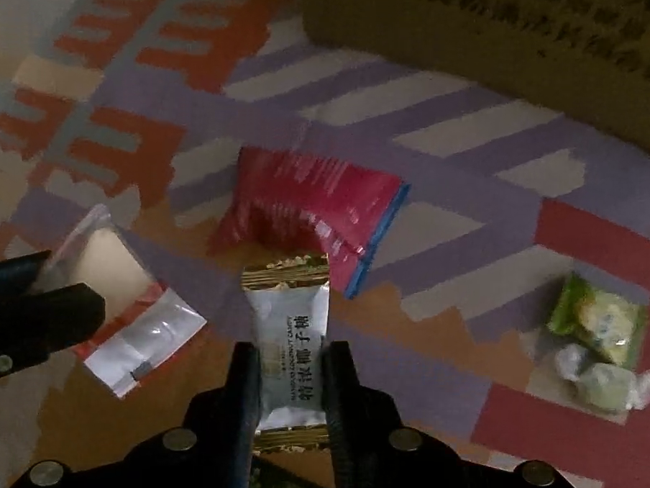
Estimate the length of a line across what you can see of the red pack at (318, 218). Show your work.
True span: about 6.1 cm
Endpoints: (235, 190), (380, 239)
Span in the image = sqrt((380 - 235)^2 + (239 - 190)^2) = 153 px
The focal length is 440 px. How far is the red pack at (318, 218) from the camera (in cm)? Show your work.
Depth = focal length * true span / span in the image = 440 * 6.1 / 153 = 17.5 cm
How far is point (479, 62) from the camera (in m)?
0.193
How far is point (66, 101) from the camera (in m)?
0.256
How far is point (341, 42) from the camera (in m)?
0.228
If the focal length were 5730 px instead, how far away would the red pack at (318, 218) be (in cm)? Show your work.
Depth = focal length * true span / span in the image = 5730 * 6.1 / 153 = 228.5 cm
